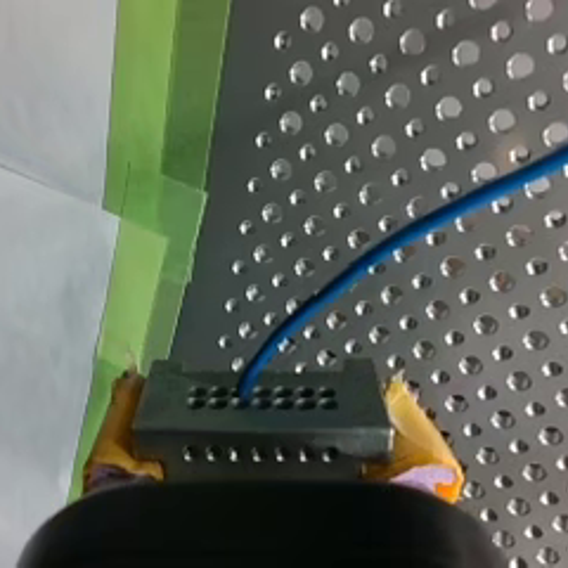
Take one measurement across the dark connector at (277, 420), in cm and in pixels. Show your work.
Actual size ≈ 4.2 cm
Opposite edges: (133, 420), (389, 420)
Size in pixels = 389 - 133 = 256 px
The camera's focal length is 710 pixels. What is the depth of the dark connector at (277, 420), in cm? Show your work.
Depth = focal length * actual size / size in pixels = 710 * 4.2 / 256 = 11.6 cm
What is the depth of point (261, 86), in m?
0.294
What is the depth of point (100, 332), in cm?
37.2
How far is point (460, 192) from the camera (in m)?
0.282
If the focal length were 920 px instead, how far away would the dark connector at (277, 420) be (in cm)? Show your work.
Depth = focal length * actual size / size in pixels = 920 * 4.2 / 256 = 15.1 cm
